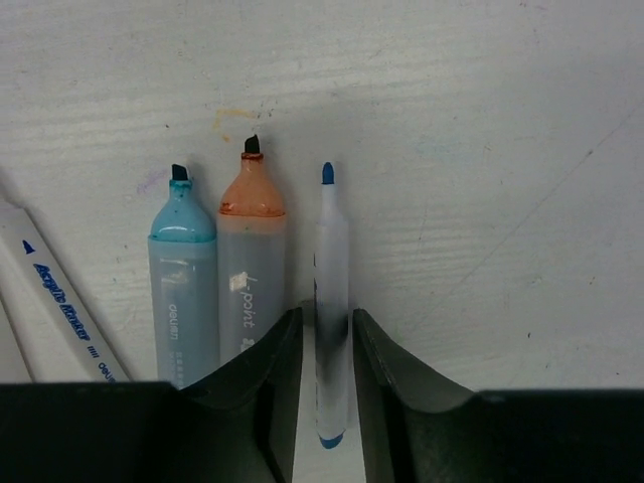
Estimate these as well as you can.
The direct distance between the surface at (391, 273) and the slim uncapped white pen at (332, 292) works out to 2.4 centimetres.
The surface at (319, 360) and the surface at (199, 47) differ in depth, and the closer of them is the surface at (199, 47).
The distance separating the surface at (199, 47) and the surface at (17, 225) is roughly 8.9 centimetres.
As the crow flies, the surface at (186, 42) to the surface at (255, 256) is 7.3 centimetres.
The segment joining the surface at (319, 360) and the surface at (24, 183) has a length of 12.5 centimetres.
